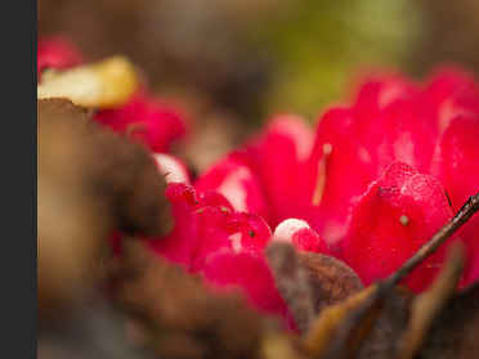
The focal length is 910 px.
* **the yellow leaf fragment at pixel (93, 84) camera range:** 13 cm.
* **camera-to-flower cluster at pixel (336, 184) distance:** 12 cm.
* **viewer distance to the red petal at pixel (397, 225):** 11 cm.
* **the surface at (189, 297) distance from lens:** 10 cm.
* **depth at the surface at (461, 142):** 12 cm.
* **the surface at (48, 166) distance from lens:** 10 cm.
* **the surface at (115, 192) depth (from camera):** 10 cm.
